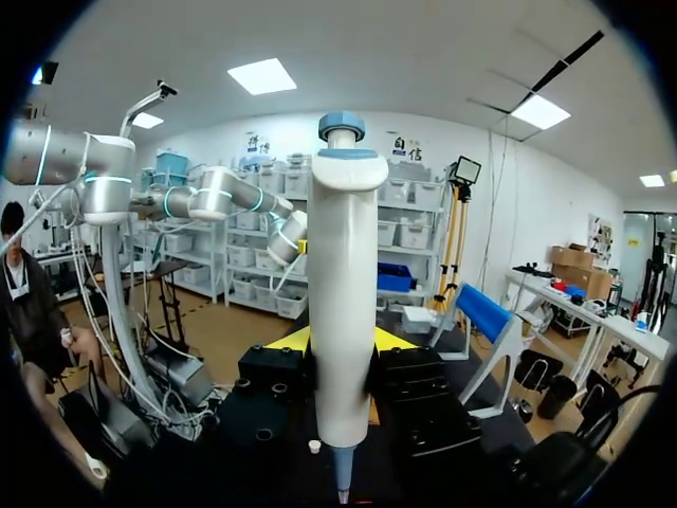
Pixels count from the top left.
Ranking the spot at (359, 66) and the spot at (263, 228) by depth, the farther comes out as the spot at (263, 228).
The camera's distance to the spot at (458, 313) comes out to 254 cm.
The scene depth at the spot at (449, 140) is 238 cm.
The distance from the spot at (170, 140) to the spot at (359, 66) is 376 cm.
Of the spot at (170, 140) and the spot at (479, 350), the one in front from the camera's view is the spot at (479, 350).
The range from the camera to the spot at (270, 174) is 220 cm.
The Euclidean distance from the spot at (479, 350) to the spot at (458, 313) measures 73 cm.
